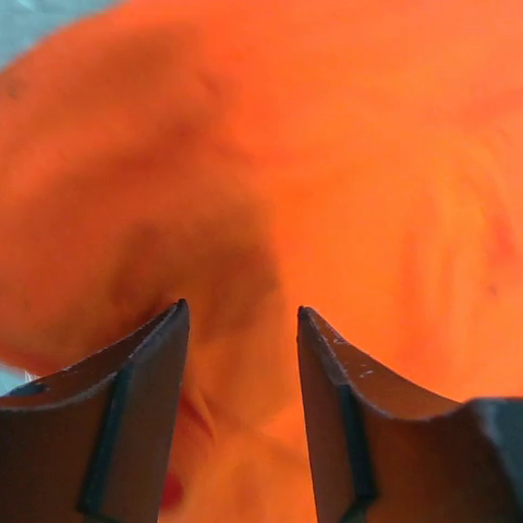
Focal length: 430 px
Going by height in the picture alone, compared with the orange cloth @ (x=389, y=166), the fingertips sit lower.
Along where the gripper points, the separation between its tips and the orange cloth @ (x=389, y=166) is 7.0 cm.
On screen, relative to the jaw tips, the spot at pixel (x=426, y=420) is lower.
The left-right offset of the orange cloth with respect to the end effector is 6.2 cm right.
